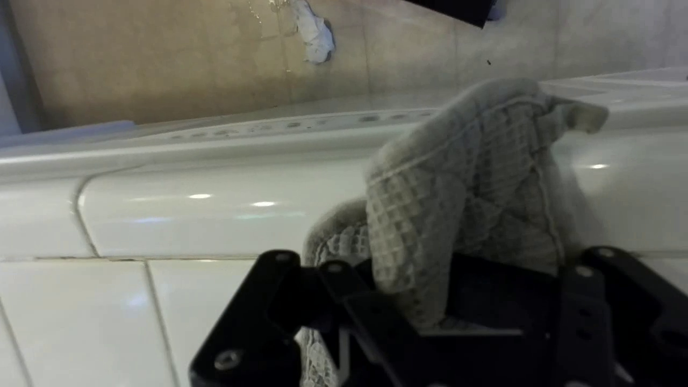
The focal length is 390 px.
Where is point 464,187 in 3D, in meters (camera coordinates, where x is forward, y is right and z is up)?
(0.123, 0.037, 0.003)

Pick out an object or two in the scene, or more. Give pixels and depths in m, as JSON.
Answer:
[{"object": "floor", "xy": [161, 64], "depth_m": 1.265}, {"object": "white tiled counter", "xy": [80, 316], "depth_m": 0.229}]

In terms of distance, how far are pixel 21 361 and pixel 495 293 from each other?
296 millimetres

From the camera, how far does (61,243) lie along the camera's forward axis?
8.47 inches

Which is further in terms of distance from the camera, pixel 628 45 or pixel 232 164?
pixel 628 45

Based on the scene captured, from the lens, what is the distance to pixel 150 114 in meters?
1.33

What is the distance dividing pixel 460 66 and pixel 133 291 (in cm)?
106.9

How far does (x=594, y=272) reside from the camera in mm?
118

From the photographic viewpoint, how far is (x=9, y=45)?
4.244 feet

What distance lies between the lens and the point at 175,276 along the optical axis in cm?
20.5

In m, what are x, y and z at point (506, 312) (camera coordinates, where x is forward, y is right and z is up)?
(0.112, 0.045, -0.033)

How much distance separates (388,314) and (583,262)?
7.9 centimetres

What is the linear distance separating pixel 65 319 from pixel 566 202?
271 millimetres

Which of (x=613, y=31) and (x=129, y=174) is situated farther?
(x=613, y=31)

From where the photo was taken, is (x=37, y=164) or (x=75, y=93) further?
(x=75, y=93)

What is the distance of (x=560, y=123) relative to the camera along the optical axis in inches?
5.14

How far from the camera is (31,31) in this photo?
4.313 ft

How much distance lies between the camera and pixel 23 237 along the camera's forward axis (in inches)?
8.65
